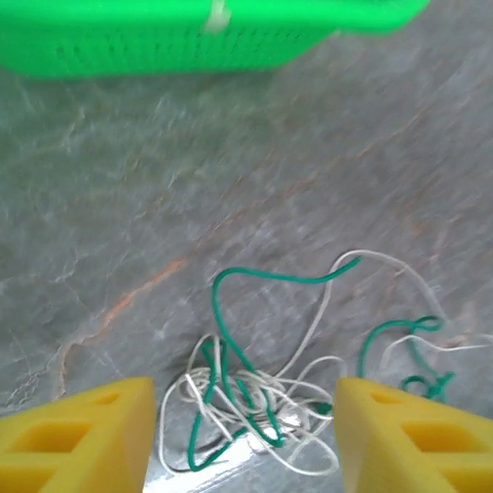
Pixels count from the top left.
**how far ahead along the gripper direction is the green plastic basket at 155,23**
9cm.

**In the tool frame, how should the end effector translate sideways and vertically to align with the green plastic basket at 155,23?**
3cm left, 8cm up.

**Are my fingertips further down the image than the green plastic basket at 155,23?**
Yes.

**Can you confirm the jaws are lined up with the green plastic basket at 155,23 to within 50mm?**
No.

